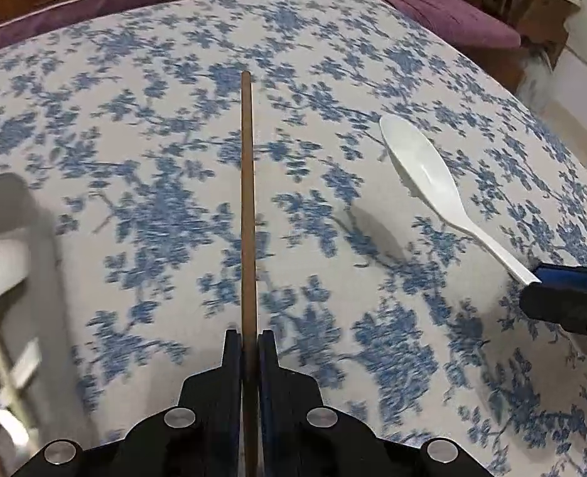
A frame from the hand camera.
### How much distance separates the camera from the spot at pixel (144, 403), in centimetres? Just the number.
18.1

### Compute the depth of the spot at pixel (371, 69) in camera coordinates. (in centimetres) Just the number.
41.8

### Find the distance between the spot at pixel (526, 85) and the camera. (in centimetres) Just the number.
139.8

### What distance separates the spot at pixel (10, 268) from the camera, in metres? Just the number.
0.191

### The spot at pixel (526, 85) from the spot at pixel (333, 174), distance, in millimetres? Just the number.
1626

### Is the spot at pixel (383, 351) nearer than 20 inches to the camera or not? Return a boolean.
True

